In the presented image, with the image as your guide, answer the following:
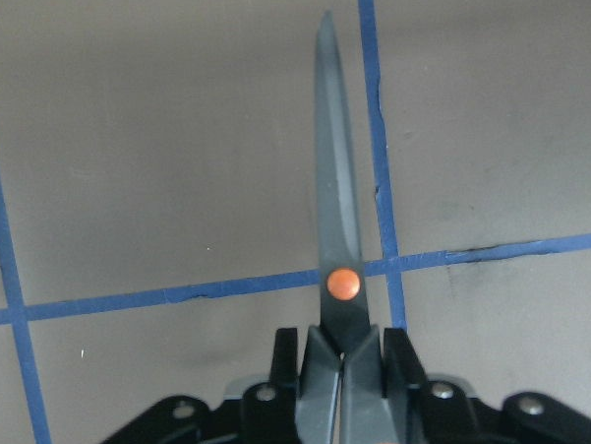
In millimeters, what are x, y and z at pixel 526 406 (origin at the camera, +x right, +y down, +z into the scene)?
(54, 43, 104)

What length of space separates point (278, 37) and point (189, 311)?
18.3cm

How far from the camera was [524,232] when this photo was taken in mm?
302

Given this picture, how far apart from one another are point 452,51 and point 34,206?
0.283 meters

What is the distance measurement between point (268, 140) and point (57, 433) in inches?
9.25

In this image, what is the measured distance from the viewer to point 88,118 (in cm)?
28.4

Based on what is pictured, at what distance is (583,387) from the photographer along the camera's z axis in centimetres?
31.1

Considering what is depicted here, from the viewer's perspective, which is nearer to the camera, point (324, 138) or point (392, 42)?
point (324, 138)

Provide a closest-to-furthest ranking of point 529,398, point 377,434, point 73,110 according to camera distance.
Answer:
point 529,398 → point 377,434 → point 73,110

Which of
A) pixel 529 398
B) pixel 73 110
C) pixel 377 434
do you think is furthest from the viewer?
pixel 73 110

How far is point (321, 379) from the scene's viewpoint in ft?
0.471

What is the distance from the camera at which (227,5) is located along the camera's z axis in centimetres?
28.3

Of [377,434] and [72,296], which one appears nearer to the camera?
[377,434]

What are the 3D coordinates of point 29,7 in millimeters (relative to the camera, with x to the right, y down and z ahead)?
(-161, -130, 278)

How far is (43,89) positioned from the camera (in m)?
0.282

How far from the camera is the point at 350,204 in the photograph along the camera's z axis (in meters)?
0.149

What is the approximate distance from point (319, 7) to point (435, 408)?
254 mm

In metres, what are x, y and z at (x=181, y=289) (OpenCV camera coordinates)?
(-0.073, 0.044, 0.295)

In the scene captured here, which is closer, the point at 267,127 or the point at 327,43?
the point at 327,43

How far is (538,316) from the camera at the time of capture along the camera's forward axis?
305mm

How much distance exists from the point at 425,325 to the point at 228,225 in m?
0.147

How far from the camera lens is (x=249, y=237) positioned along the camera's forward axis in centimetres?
29.4

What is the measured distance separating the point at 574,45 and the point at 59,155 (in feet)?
1.115
